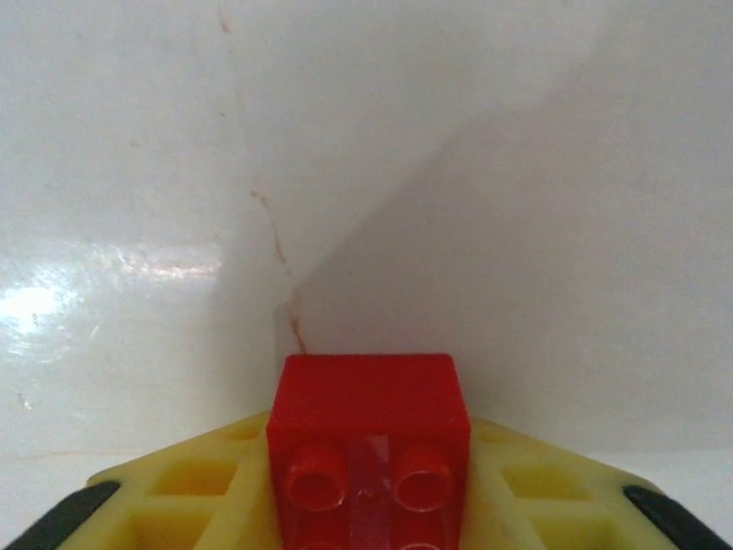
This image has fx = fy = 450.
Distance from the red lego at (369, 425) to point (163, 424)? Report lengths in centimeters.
4.9

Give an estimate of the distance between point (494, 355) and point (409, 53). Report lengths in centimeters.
5.3

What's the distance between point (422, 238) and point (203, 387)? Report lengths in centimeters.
5.1

